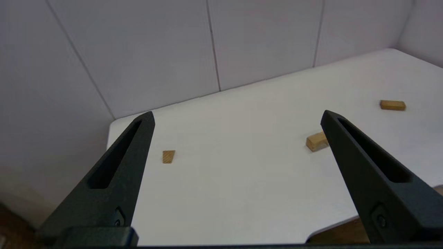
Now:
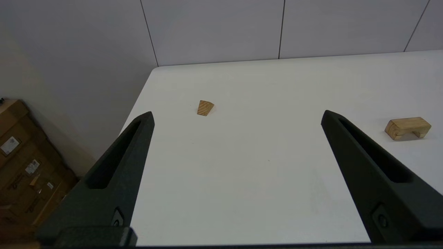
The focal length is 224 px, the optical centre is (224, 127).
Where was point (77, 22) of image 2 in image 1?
[25, 99]
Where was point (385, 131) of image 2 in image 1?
[306, 145]
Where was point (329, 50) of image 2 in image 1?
[258, 77]
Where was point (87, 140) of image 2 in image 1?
[55, 199]
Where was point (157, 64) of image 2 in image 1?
[114, 117]
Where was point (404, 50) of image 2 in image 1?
[313, 65]
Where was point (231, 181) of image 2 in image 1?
[203, 217]
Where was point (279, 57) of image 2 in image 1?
[220, 89]
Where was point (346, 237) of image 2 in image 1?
[288, 237]
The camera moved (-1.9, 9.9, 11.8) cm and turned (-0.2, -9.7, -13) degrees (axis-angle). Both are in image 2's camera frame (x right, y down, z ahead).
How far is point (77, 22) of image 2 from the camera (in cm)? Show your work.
Match in image 1: (25, 99)
Lens distortion: small
Without the rotation = (25, 99) rotated by (0.2, 9.7, 13) degrees = (94, 67)
Shift in y = 67 − 22 = 45 px
Pixels from centre = 67 − 127 = -60 px
Depth = (focal length × move down − pixels from centre × move ahead) ÷ shift = (224 × 9.9 − (-60) × 11.8) ÷ 45 = (2217.6 − (-708)) ÷ 45 = 2925.6 ÷ 45 = 65.0 cm
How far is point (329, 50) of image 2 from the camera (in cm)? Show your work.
Match in image 1: (258, 77)
Lens distortion: small
Without the rotation = (258, 77) rotated by (0.2, 9.7, 13) degrees = (309, 88)
Shift in y = 88 − 50 = 38 px
Pixels from centre = 88 − 127 = -39 px
Depth = (focal length × move down − pixels from centre × move ahead) ÷ shift = (224 × 9.9 − (-39) × 11.8) ÷ 38 = (2217.6 − (-460.2)) ÷ 38 = 2677.8 ÷ 38 = 70.5 cm
